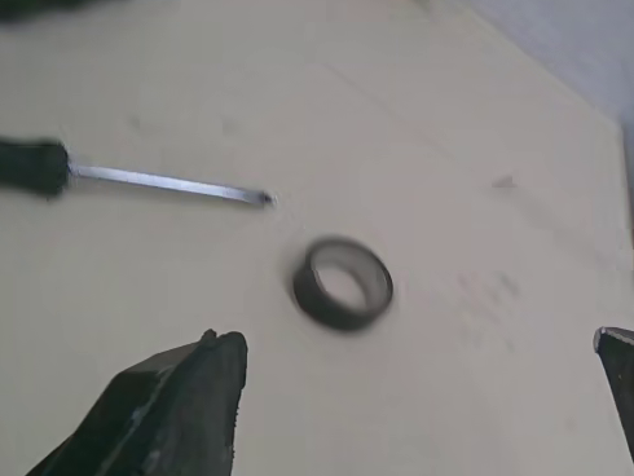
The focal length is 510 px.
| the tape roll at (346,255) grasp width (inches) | 2 |
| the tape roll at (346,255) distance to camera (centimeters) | 27 |
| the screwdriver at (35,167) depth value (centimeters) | 20 |
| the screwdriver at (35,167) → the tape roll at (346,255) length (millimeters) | 139 |
